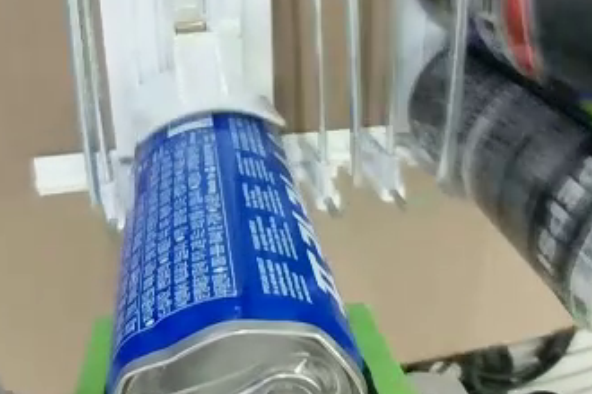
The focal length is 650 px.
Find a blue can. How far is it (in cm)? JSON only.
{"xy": [235, 387], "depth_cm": 11.2}
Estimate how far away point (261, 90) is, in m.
0.257
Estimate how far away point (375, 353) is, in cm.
12.2
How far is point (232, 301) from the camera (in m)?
0.116
